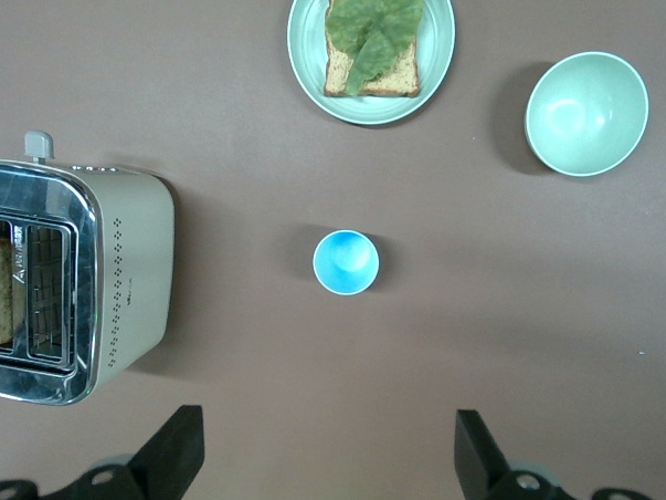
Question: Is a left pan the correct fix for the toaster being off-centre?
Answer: yes

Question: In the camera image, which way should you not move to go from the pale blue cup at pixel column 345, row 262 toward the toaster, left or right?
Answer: right

